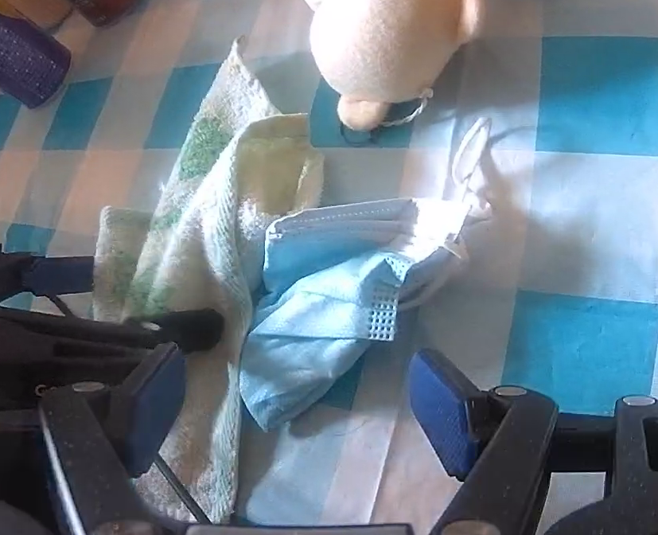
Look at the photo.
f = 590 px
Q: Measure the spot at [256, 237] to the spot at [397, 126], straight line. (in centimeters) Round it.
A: 8 centimeters.
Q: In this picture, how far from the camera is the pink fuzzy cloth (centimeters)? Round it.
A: Not in the image.
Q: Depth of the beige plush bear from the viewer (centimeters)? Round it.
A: 21 centimeters.
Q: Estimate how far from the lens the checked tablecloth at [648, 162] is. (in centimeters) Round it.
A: 20 centimeters.
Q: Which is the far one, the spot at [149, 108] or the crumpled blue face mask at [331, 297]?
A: The spot at [149, 108].
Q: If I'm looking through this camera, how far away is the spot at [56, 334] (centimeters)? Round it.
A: 20 centimeters.
